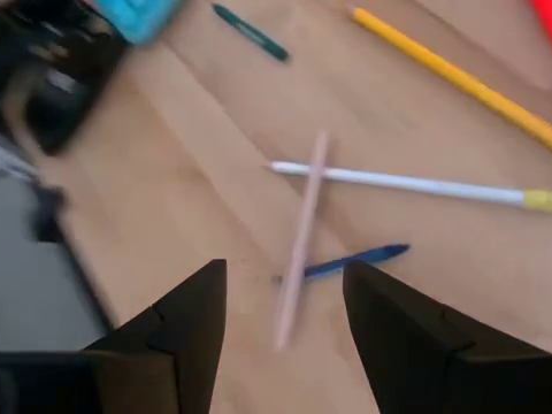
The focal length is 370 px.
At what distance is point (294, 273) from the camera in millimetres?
251

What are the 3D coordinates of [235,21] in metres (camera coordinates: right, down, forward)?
(-0.032, -0.145, 0.289)

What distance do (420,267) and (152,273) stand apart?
20.3cm

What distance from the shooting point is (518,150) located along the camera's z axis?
0.207 m

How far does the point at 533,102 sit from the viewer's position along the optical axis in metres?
0.207

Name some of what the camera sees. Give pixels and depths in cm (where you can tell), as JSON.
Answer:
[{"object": "short blue pen", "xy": [344, 263]}, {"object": "pale pink stick", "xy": [301, 235], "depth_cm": 25.1}]

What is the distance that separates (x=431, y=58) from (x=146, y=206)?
23.6 centimetres

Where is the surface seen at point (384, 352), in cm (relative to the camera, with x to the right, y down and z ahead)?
(2.4, 3.2, 8.3)

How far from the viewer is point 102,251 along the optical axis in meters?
0.328

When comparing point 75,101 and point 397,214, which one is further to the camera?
point 75,101

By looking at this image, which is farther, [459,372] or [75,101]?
[75,101]

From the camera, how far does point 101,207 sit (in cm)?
33.4

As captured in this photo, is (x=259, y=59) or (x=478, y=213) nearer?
(x=478, y=213)

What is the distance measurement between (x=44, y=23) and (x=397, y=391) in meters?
0.388

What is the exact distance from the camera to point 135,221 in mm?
315

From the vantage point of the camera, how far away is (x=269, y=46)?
27.4cm

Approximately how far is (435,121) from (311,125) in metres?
0.077

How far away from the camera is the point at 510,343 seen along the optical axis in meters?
0.064
